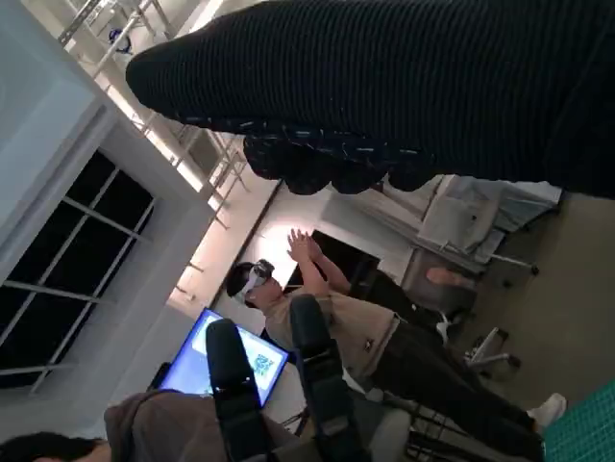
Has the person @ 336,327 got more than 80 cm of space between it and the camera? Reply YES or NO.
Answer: YES.
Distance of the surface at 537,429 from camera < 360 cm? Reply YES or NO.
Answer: YES.
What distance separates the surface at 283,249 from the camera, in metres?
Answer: That's 4.622 m.
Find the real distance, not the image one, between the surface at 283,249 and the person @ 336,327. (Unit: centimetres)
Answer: Roughly 297.6 cm.
